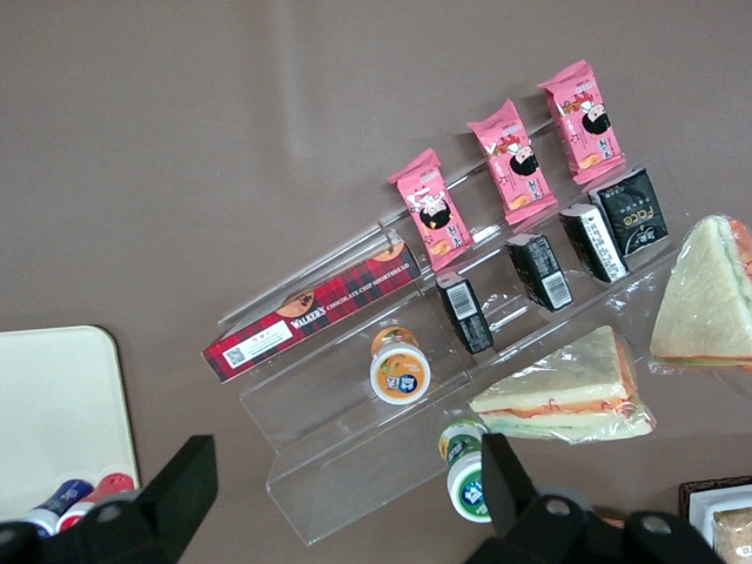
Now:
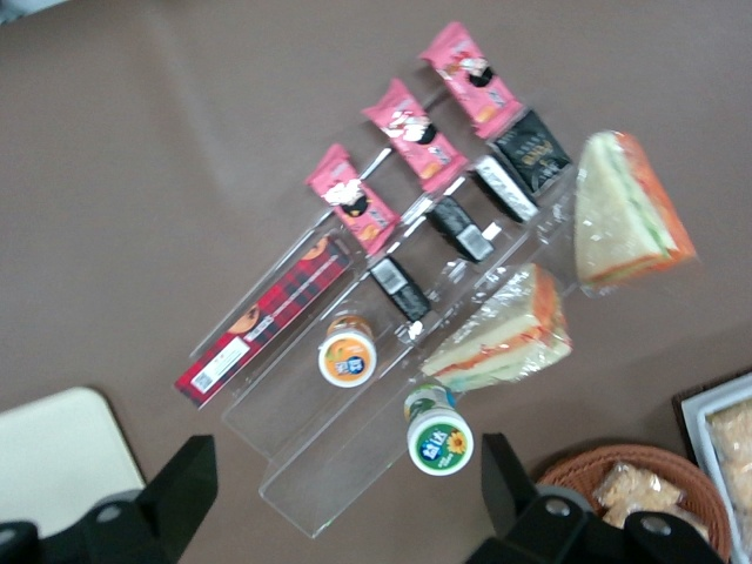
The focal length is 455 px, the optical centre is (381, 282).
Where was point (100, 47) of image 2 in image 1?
out of view
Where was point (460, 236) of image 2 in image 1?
[544, 280]
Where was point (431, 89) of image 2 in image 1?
[539, 120]
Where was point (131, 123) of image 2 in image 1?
[221, 69]
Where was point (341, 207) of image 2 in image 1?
[420, 215]
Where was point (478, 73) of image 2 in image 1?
[593, 118]
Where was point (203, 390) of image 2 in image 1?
[233, 366]
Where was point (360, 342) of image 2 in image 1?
[419, 362]
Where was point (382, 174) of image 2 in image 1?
[463, 191]
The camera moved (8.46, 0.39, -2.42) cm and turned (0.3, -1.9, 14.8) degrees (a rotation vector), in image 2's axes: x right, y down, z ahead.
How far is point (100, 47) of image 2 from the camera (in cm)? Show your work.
Same point in image 1: out of view, so can't triangulate
Depth by eye ≈ 55.0 cm
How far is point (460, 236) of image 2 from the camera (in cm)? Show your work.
Same point in image 1: (544, 280)
Lens distortion: small
Corrected for the turn = (544, 280) rotated by (-0.3, 1.9, -14.8) degrees = (555, 238)
Disparity in x = 555 − 460 = 95 px
Pixels from centre = 555 − 381 = 174 px
Depth = (focal length × move right − pixels from centre × move ahead) / disparity = (455 × 8.46 − 174 × (-2.42)) / 95 = (3849.3 − (-421.08)) / 95 = 4270.38 / 95 = 45.0 cm
